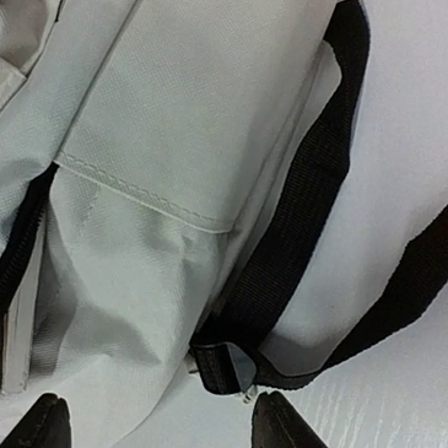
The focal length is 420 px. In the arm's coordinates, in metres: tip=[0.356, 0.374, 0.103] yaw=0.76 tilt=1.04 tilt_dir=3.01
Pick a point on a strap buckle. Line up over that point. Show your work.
Strap buckle: at (222, 367)
Spot straight below the gripper: (341, 363)
Gap right in the image ≈ -0.056 m
Gap up in the image ≈ -0.002 m
Image right, in the arm's axes = (cos(yaw), sin(yaw)) = (cos(0.76), sin(0.76)) = (0.725, 0.689)
Image up, in the arm's axes = (-sin(yaw), cos(yaw)) = (-0.689, 0.725)
Move = gap right * image right + gap up * image up = -0.056 * (0.725, 0.689) + (-0.002) * (-0.689, 0.725) = (-0.039, -0.040) m
New position = tip + move = (0.356, 0.374) + (-0.039, -0.040) = (0.317, 0.334) m
Distance to move = sqrt((-0.039)^2 + (-0.040)^2) = 0.056 m
Lined up already (within 0.02 m)? 0.056 >= 0.02, so no
